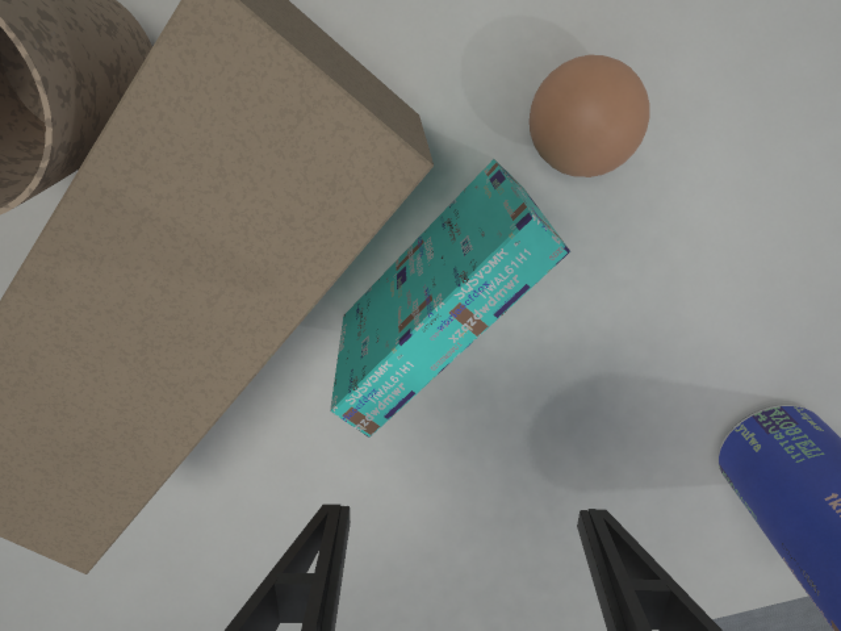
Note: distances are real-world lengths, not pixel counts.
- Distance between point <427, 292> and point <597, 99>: 3.1 inches
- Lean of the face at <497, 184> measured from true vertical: 0 degrees
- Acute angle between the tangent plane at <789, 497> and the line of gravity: 0 degrees
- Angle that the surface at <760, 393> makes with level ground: 0 degrees
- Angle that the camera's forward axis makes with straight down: 28 degrees
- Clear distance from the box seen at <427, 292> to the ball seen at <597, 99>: 0.5 inches
